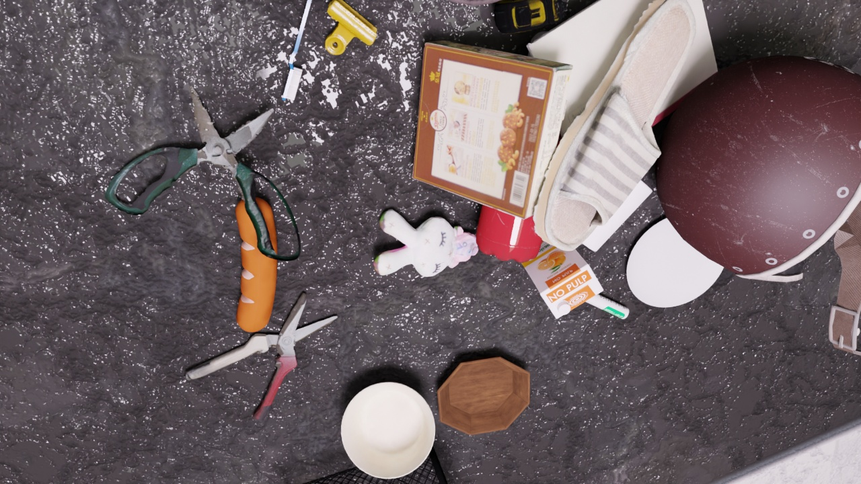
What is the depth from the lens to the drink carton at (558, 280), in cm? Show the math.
Edges: (542, 243), (580, 304)
Real span across the line of sight ≈ 8.2 cm
Span in pixels = √((580 - 542)² + (304 - 243)²) = 72 px
Focal length ≈ 620 px
Depth = focal length × real span / span in pixels = 620 × 8.2 / 72 = 70.6 cm
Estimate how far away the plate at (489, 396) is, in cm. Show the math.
Edges: (437, 393), (530, 393)
Real span across the line of sight ≈ 12.5 cm
Span in pixels = 530 - 437 = 93 px
Depth = focal length × real span / span in pixels = 620 × 12.5 / 93 = 83.3 cm
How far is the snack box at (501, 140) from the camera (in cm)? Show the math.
Edges: (502, 51), (472, 201)
Real span across the line of sight ≈ 15.1 cm
Span in pixels = √((502 - 472)² + (201 - 51)²) = 153 px
Depth = focal length × real span / span in pixels = 620 × 15.1 / 153 = 61.2 cm
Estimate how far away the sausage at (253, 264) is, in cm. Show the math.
Edges: (256, 197), (257, 331)
Real span across the line of sight ≈ 15.0 cm
Span in pixels = √((257 - 256)² + (331 - 197)²) = 134 px
Depth = focal length × real span / span in pixels = 620 × 15.0 / 134 = 69.4 cm
